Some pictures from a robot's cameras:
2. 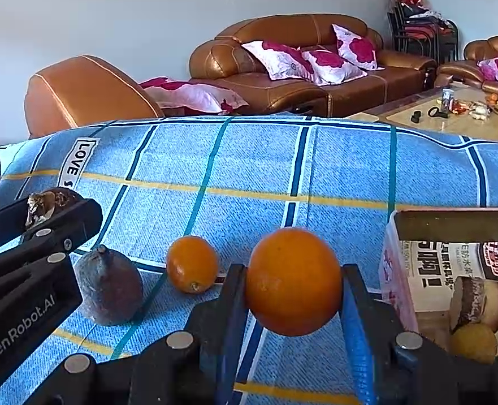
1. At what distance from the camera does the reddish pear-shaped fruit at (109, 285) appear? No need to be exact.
190 millimeters.
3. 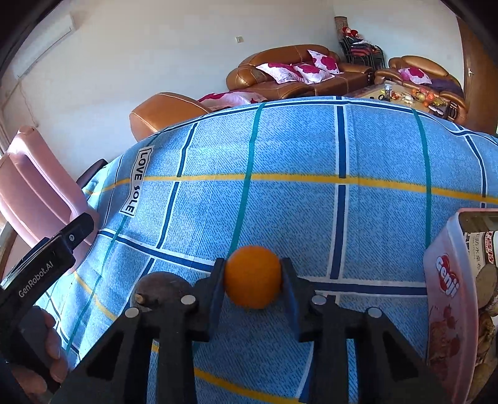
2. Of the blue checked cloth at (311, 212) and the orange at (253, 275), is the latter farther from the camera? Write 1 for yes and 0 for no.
0
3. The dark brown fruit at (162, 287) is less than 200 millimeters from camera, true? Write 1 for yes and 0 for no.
1
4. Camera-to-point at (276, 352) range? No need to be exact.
91 millimeters.
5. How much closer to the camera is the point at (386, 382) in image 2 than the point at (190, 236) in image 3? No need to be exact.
97 millimeters.
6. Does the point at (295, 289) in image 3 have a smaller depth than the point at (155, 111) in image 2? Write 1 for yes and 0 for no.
1
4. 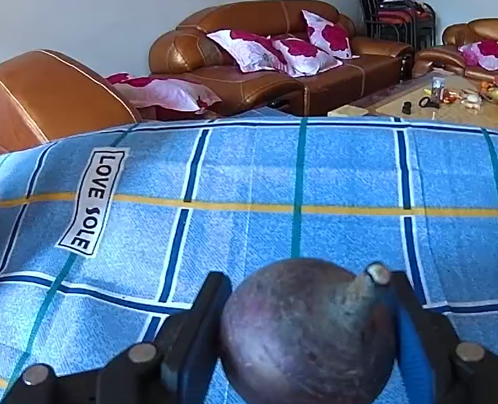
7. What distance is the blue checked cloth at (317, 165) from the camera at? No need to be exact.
269 millimeters.
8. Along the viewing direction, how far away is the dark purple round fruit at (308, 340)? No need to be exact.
79 millimeters.
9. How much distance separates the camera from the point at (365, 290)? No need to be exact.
83 millimeters.
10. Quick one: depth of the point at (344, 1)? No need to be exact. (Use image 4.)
3507 millimeters.
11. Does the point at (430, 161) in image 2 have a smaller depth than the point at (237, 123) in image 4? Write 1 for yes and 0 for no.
1
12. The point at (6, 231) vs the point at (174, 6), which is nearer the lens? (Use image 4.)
The point at (6, 231).
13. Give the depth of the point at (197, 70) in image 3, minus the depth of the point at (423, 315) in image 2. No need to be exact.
1447 millimeters.
